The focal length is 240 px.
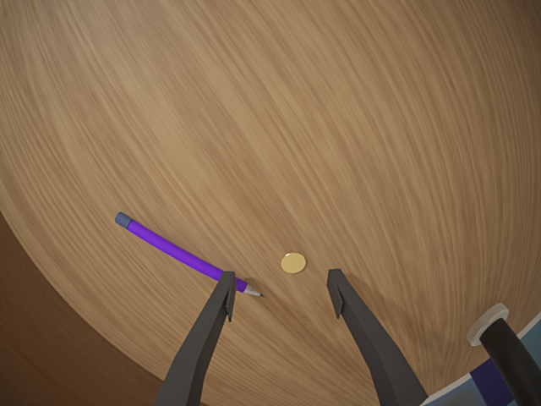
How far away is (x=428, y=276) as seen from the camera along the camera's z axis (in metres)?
0.204

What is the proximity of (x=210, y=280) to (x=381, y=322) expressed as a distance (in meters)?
0.194

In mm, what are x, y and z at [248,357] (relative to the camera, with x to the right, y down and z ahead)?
(-27, 187, 247)

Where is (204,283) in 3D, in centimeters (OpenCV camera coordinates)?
(-5.9, 7.2, 20.0)

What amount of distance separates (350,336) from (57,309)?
0.554 m

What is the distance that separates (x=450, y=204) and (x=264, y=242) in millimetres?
170

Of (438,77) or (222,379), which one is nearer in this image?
(438,77)

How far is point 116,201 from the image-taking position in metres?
0.170

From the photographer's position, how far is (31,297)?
28.0cm

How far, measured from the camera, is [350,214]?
6.92 inches

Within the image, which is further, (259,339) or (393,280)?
(259,339)

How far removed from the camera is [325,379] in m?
0.277

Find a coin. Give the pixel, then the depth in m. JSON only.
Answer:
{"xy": [292, 262], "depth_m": 0.189}

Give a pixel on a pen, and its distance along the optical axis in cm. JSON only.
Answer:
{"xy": [178, 252], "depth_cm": 17.8}

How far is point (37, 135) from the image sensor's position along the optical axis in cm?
14.4

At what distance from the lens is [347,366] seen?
0.866 ft

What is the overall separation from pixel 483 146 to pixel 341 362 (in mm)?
300

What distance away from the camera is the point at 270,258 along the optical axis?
7.48 inches

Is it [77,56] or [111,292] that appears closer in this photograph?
[77,56]
